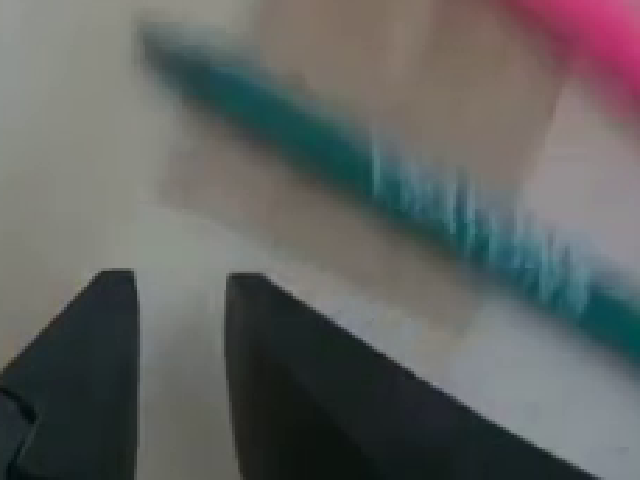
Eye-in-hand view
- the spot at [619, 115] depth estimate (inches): 6
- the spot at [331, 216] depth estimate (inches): 5
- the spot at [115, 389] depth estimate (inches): 3
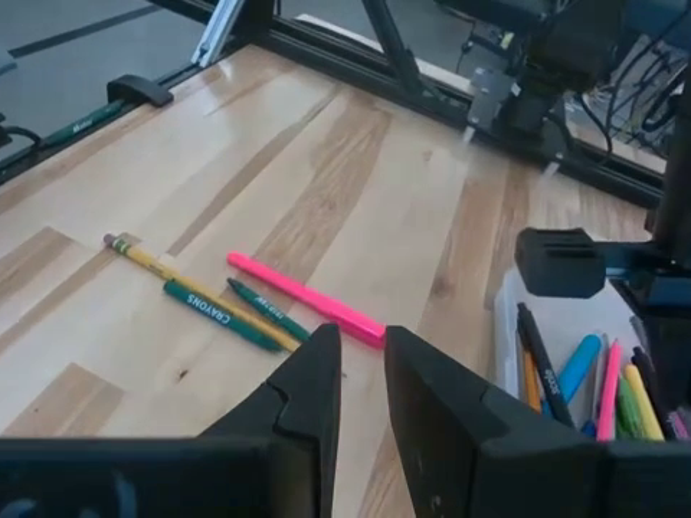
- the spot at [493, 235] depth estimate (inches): 18
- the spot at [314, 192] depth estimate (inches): 17
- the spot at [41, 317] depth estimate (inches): 10
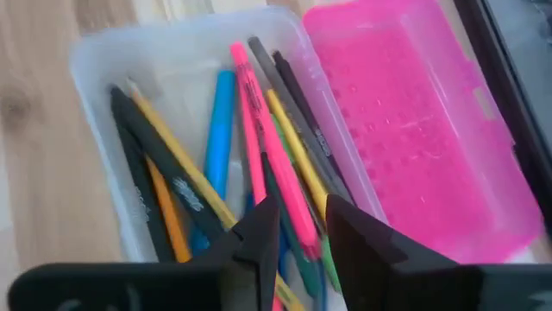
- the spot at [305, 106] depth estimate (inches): 7
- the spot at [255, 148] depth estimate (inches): 7
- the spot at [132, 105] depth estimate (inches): 6
